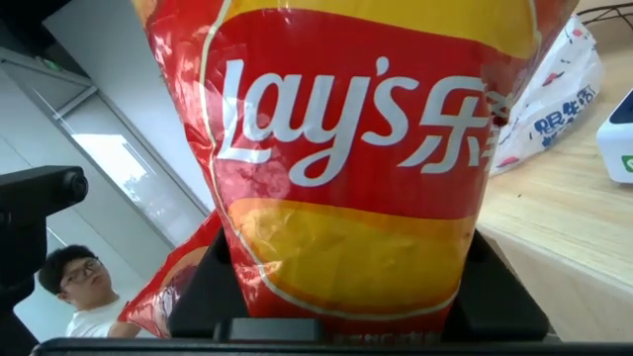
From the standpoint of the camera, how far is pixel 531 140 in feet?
1.316

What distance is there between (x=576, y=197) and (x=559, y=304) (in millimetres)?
122

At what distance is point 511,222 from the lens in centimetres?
34.7

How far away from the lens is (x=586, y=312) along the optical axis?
30.2 cm

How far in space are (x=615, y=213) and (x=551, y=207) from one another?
5.4 centimetres

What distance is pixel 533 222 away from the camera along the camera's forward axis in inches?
12.78

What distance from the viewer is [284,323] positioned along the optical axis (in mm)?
64

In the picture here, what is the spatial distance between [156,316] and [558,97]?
0.472 meters

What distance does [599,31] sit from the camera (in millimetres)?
564

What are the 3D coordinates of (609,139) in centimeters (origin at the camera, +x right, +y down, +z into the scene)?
(25.0, -3.4, 27.3)

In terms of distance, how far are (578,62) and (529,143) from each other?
0.117 meters

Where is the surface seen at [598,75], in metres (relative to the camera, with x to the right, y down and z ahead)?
(0.354, -0.130, 0.400)

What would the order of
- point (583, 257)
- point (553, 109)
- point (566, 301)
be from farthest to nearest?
point (553, 109) > point (566, 301) > point (583, 257)

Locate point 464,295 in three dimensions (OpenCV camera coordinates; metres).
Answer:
(0.034, 0.027, 0.074)

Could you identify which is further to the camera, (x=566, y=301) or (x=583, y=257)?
(x=566, y=301)

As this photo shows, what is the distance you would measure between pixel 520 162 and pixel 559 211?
0.116 m

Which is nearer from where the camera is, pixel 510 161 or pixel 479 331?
pixel 479 331

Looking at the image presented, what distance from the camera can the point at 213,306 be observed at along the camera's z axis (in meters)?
0.072

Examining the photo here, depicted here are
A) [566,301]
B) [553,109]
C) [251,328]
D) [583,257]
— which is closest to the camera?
[251,328]

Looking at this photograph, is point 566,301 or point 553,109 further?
point 553,109

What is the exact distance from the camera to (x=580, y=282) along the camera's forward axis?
0.883 ft

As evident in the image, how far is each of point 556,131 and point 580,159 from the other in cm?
5.9

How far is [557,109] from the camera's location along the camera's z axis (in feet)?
1.272
